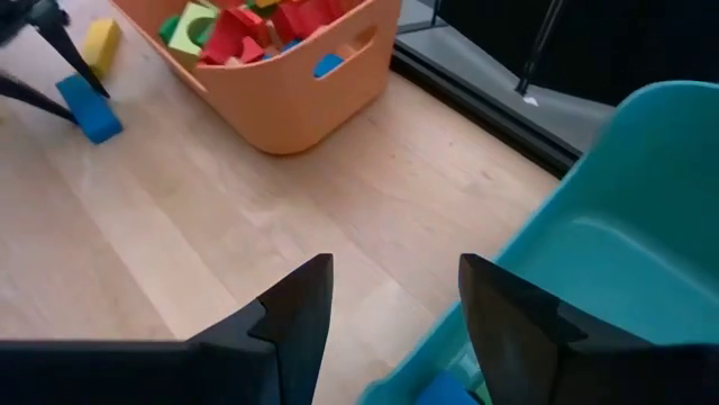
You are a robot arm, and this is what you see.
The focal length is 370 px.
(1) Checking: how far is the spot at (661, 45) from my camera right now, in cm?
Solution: 109.8
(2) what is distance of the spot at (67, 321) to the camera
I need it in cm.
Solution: 26.8
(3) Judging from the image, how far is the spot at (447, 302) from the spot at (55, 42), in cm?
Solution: 40.5
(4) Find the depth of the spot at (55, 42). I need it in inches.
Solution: 12.8
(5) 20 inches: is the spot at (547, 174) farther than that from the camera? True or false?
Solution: false
